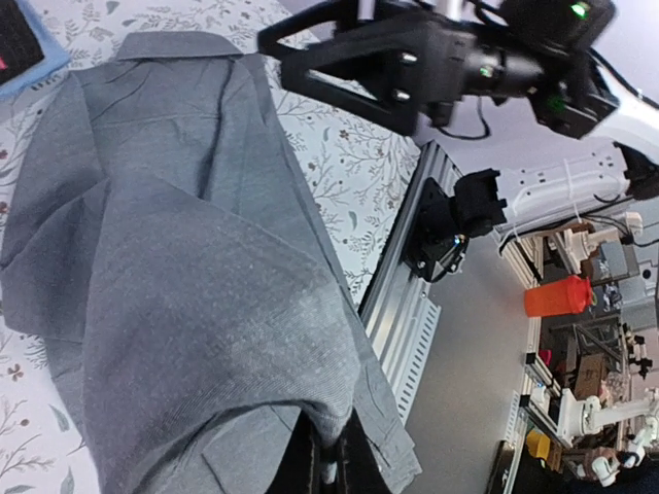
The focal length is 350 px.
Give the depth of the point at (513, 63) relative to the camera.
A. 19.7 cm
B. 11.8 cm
A.

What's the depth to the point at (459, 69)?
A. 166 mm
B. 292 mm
A.

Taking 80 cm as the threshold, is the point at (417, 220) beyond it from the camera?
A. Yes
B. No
B.

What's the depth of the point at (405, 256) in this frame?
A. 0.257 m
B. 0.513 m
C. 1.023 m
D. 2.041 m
B.

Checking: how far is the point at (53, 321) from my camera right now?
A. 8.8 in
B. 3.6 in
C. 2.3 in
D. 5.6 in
A.

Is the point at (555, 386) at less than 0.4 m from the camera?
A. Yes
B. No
B.

